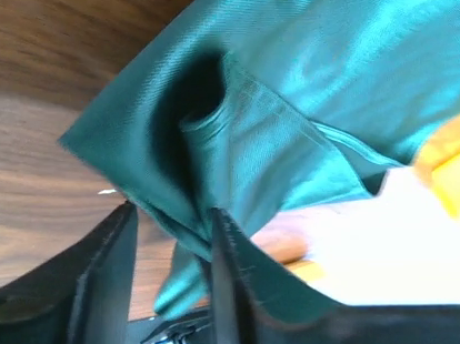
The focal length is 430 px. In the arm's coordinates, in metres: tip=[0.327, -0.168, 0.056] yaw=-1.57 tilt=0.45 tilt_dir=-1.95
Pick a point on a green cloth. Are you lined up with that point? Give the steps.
Green cloth: pixel (305, 78)
Where the gripper would land: (165, 195)
Error right in the picture ≈ 0.079 m
Error up in the picture ≈ -0.007 m (as if seen from straight overhead; perspective puts the point's pixel above the landing spot)
Picture right, in the arm's axes = (cos(yaw), sin(yaw)) = (cos(-1.57), sin(-1.57)) = (0.001, -1.000)
Picture up, in the arm's axes = (-sin(yaw), cos(yaw)) = (1.000, 0.001)
Move = error right × picture right + error up × picture up = 0.079 × (0.001, -1.000) + (-0.007) × (1.000, 0.001) = (-0.007, -0.079) m
New position = tip + move = (0.327, -0.168) + (-0.007, -0.079) = (0.320, -0.247) m
Length of the move = √((-0.007)² + (-0.079)²) = 0.079 m
Lined up (within 0.02 m)? 0.079 ≥ 0.02, so no
